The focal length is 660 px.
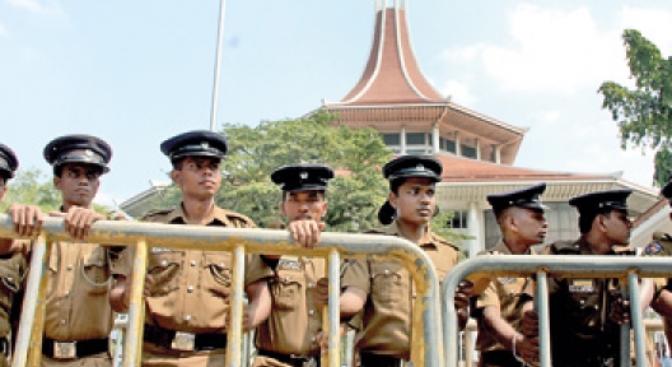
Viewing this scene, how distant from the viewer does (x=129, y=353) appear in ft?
6.22

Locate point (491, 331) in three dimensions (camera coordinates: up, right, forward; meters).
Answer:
(-0.65, 0.68, 2.87)

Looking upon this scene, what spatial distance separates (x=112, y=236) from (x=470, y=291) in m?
1.38

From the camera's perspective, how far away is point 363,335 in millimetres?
2787

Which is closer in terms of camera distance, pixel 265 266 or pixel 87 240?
pixel 87 240

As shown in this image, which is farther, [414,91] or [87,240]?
[414,91]

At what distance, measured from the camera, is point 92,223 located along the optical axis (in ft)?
6.85

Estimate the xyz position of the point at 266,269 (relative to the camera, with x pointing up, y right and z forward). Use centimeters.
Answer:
(-36, -29, 279)

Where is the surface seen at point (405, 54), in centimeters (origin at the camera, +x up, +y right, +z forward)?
(599, 322, 3079)

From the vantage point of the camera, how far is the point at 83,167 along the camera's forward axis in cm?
292

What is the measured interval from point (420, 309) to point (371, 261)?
29.3 inches

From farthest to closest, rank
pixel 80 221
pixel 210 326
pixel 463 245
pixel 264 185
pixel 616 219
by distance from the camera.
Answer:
pixel 463 245 > pixel 264 185 > pixel 616 219 > pixel 210 326 > pixel 80 221

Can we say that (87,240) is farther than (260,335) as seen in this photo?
No

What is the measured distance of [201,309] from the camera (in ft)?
8.71

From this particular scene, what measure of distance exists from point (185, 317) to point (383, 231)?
95 centimetres

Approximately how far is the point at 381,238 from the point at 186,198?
110cm

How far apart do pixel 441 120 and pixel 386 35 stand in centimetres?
882

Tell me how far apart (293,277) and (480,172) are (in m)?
18.2

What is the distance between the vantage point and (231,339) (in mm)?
1993

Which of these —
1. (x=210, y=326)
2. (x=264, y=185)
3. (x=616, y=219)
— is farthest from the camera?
(x=264, y=185)

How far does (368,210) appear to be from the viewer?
39.9 feet

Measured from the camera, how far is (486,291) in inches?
117

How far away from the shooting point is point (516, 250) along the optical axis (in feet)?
10.9
